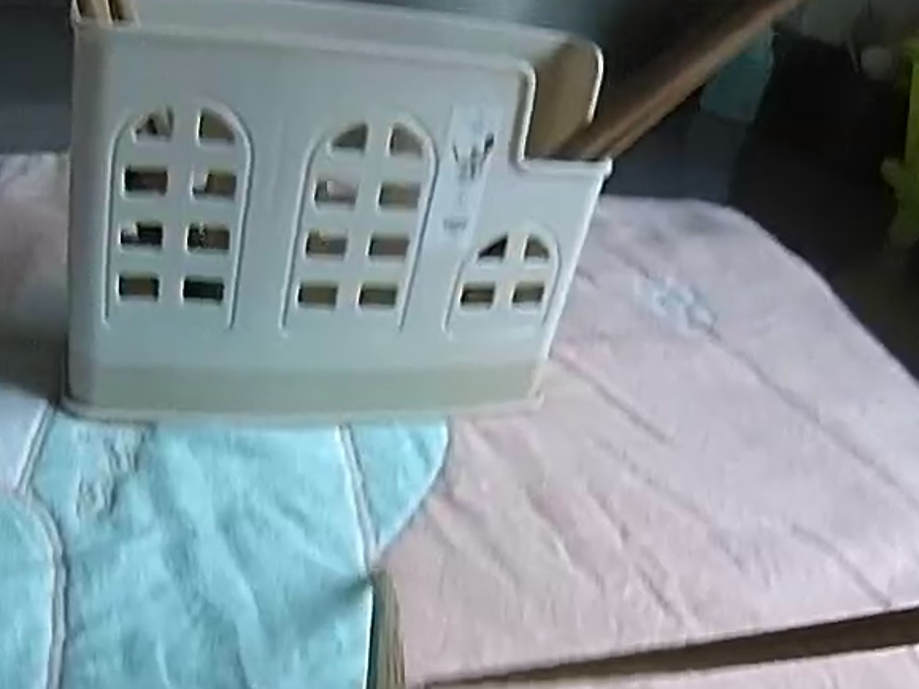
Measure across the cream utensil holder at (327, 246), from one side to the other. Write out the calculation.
True size ≈ 15.9 cm
Edge pixels: (330, 422), (341, 4)
Apparent size = √((341 - 330)² + (422 - 4)²) = 418 px
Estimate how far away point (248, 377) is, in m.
0.351
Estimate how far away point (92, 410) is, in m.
0.347
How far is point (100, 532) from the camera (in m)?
0.301
